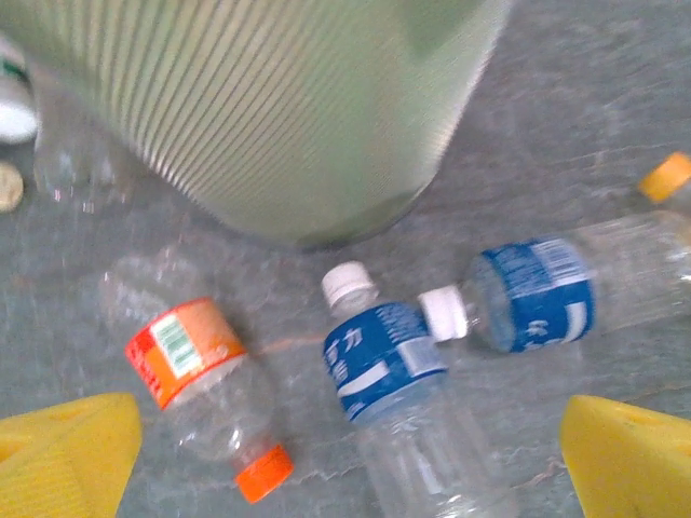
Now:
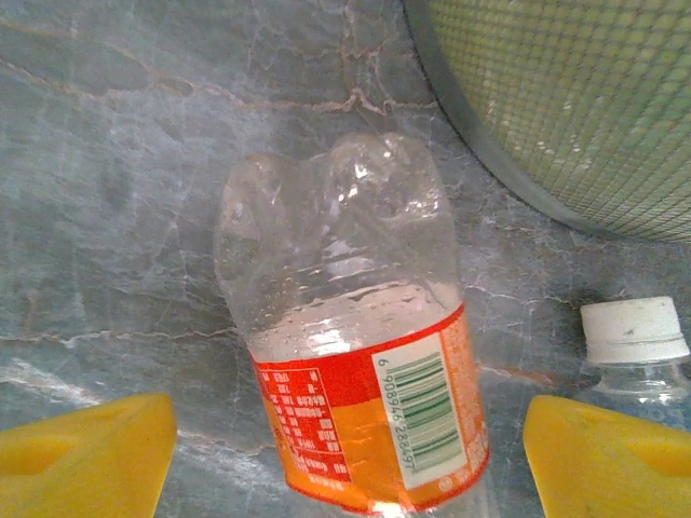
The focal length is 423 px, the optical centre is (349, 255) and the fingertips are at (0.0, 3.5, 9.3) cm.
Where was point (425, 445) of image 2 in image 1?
[180, 357]
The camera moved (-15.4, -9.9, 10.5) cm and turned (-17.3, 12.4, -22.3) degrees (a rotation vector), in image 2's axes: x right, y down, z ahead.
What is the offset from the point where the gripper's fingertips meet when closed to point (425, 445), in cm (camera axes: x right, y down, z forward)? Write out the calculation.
In image 1: (180, 357)
Lens distortion: small
Corrected for the turn = (180, 357) rotated by (17.3, -12.4, 22.3) degrees = (60, 135)
Shift in x = 60 - 425 = -365 px
Pixels from centre = 60 - 349 = -289 px
Depth = (focal length * move right - pixels from centre * move ahead) / shift = (423 * (-15.4) - (-289) * 10.5) / (-365) = (-6514.2 - (-3034.5)) / (-365) = -3479.7 / (-365) = 9.5 cm
Right of the camera = (x - centre x) * depth / focal length = (425 - 349) * 9.5 / 423 = 1.7 cm
Down from the camera = (y - centre y) * depth / focal length = (445 - 255) * 9.5 / 423 = 4.3 cm
Offset = (right, down, depth) - fingertips = (1.7, 4.3, 9.5) - (0.0, 3.5, 9.3) = (1.7, 0.8, 0.2) cm
Is that point where the fingertips would close? yes
